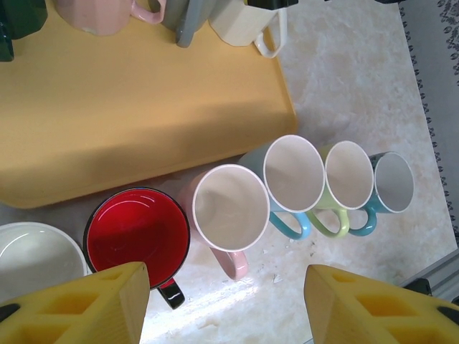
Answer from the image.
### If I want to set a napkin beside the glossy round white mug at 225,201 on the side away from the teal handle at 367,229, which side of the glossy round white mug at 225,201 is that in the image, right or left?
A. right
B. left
B

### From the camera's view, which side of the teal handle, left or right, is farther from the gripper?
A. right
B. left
A

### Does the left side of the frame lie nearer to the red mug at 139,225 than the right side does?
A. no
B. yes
B

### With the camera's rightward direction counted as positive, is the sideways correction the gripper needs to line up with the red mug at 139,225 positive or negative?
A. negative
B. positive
A

